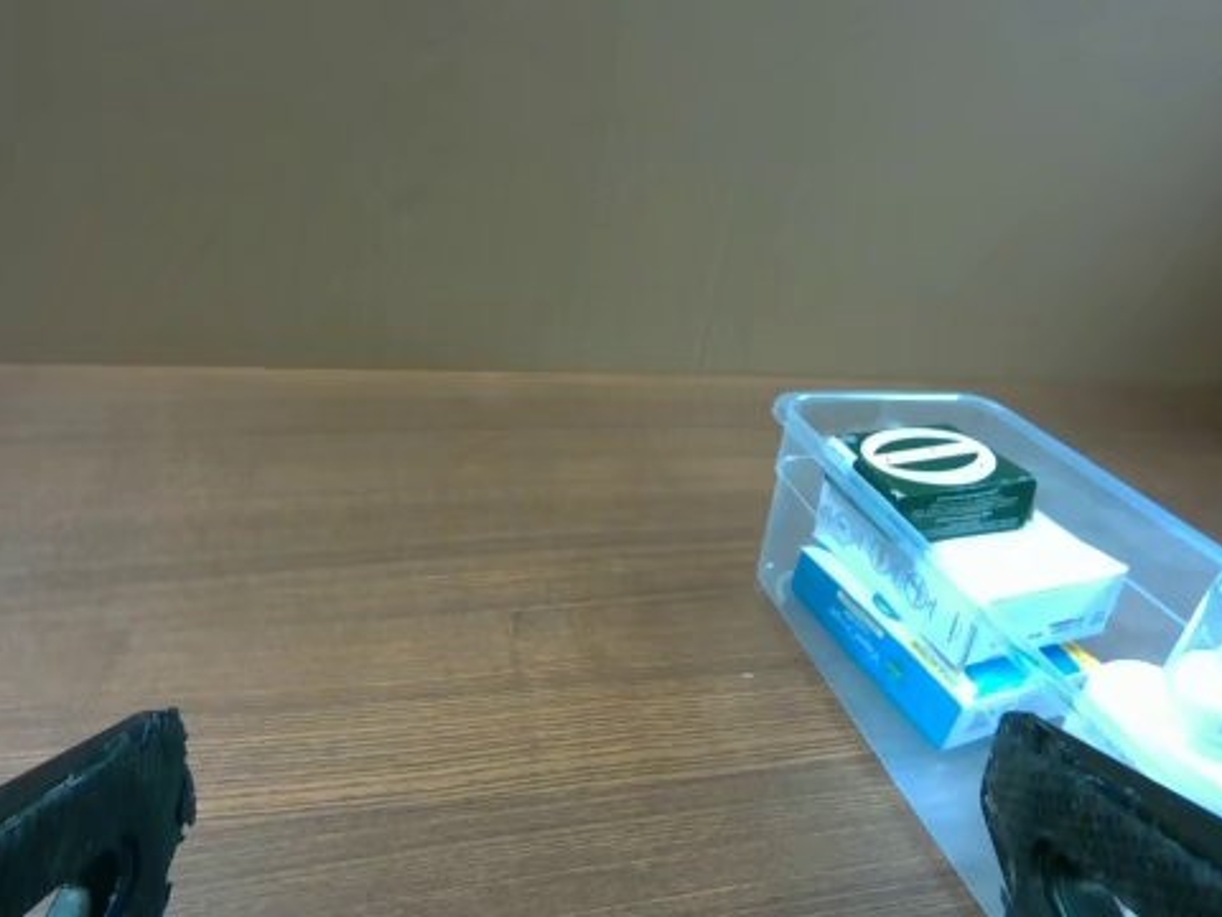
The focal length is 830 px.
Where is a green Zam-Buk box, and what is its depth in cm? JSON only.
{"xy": [961, 492], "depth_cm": 34.0}
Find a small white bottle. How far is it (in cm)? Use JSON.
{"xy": [1197, 717], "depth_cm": 21.7}
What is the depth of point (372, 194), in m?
0.55
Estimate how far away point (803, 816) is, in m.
0.31
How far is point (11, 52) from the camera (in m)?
0.47
